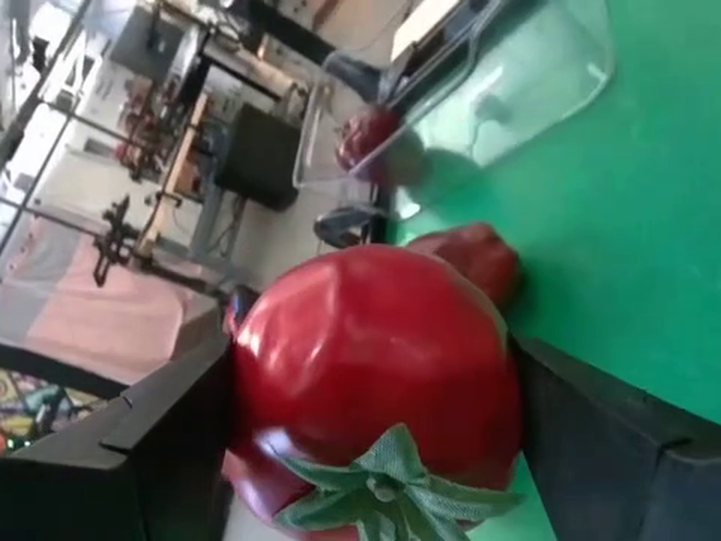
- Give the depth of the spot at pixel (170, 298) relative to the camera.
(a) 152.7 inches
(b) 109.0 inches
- a
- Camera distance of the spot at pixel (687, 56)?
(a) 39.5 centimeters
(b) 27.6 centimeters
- b
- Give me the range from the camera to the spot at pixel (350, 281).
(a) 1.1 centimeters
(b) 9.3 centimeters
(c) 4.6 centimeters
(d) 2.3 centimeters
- b
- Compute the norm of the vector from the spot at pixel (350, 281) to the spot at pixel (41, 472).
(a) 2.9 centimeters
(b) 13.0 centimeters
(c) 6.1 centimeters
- c
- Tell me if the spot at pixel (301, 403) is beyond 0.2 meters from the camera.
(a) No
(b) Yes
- a
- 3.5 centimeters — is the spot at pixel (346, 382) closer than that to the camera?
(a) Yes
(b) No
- b
